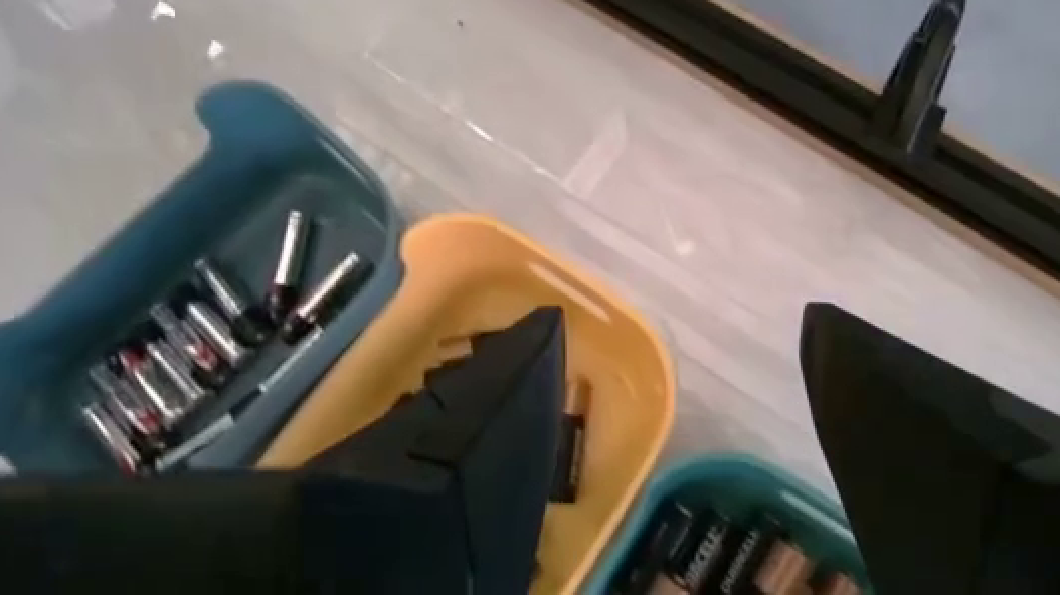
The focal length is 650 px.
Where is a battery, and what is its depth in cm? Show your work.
Position in the image: (324, 300)
Edges: (284, 340), (362, 262)
Apparent size = √((362 − 284)² + (340 − 262)²) = 110 px
True size ≈ 4.1 cm
Depth = focal length × true size / apparent size = 650 × 4.1 / 110 = 24.2 cm
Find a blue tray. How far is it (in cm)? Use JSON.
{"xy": [278, 165], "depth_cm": 26.4}
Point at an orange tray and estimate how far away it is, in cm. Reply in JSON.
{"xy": [485, 274], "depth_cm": 24.1}
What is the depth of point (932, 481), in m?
0.069
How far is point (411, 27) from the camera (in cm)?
30.6
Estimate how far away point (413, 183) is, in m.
0.279
